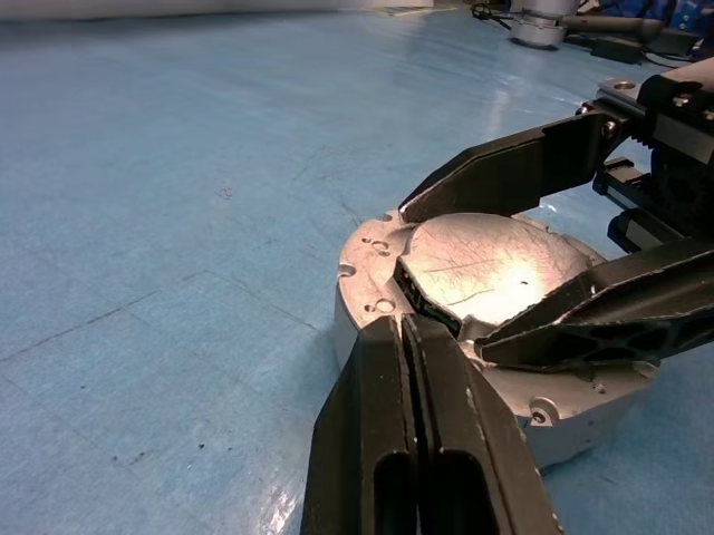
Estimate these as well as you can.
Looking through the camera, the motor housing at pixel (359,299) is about 13 cm away.
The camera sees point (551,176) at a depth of 15 cm.
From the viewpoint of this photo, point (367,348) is 8 cm away.
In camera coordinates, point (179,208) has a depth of 21 cm.
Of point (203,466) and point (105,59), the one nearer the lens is point (203,466).
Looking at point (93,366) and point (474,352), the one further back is point (93,366).
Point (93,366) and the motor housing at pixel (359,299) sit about 9 cm from each other.
